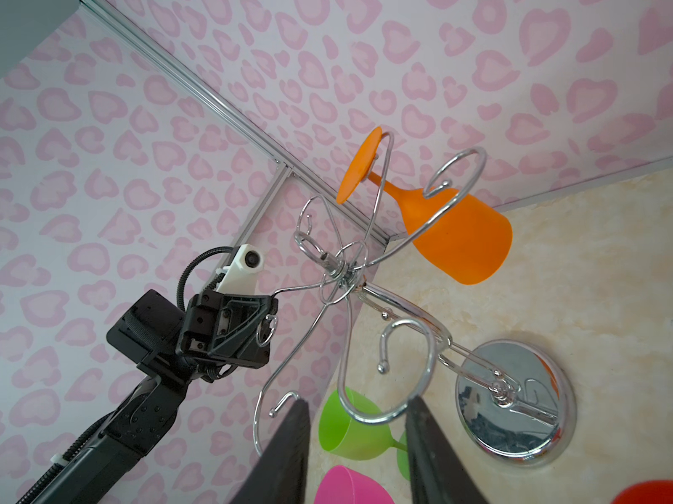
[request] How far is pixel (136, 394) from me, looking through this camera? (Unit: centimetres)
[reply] 35.9 cm
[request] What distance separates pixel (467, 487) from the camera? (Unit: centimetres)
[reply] 5.9 cm
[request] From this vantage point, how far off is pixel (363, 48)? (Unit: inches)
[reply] 19.2 in
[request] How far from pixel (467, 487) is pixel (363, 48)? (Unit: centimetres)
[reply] 57.2 cm
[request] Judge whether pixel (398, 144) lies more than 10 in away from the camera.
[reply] Yes
